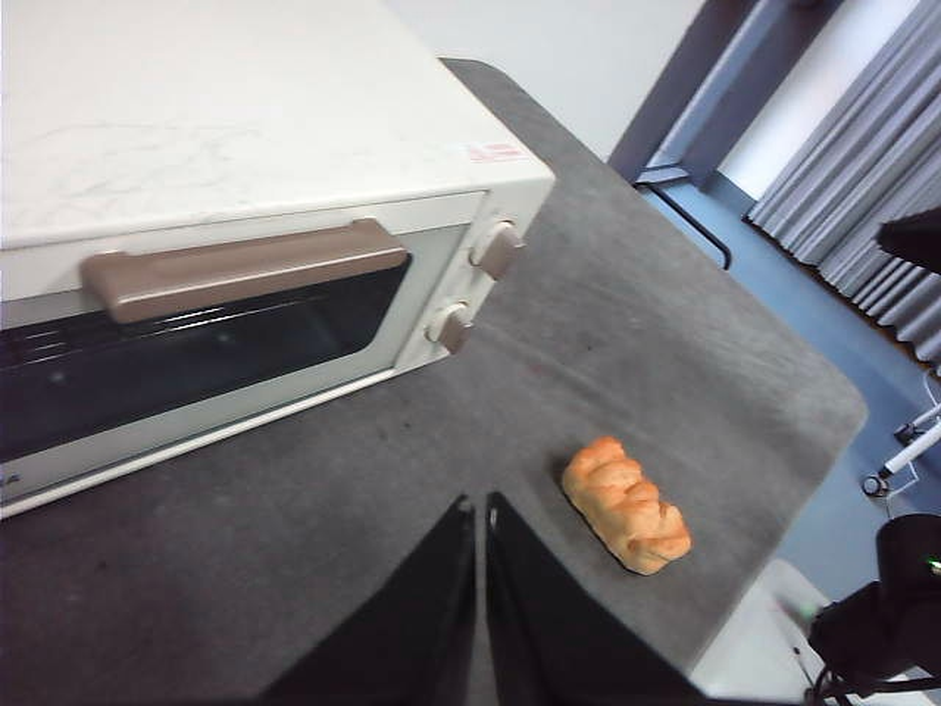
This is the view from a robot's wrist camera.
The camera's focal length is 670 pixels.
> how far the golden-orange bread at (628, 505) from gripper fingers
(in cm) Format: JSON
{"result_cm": 39.0}
